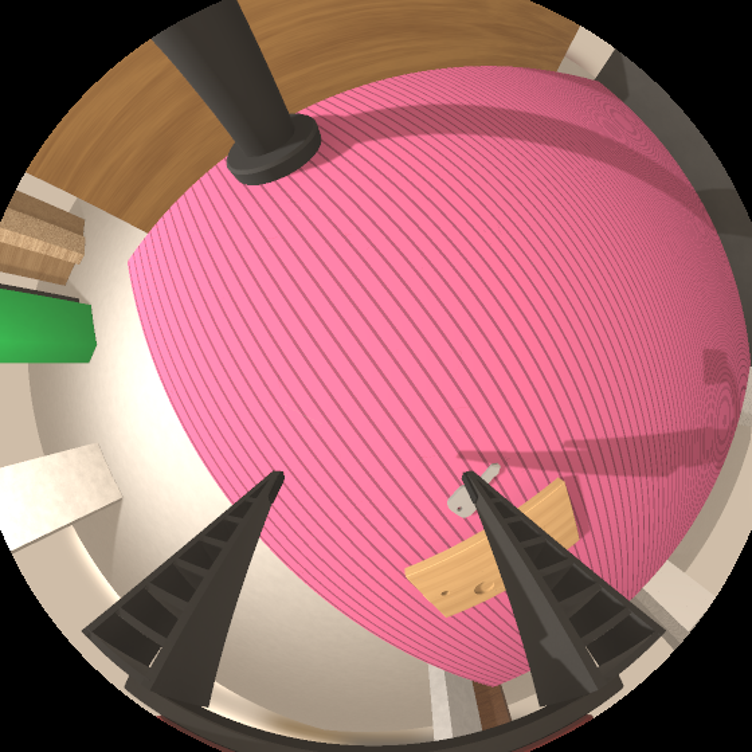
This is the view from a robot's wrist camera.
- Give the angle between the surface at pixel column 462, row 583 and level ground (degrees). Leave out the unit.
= 0
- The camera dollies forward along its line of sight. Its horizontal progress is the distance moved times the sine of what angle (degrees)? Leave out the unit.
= 4
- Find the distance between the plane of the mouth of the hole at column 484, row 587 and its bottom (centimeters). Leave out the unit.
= 0.3
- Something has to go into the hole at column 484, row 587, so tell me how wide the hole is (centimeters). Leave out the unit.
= 1.9
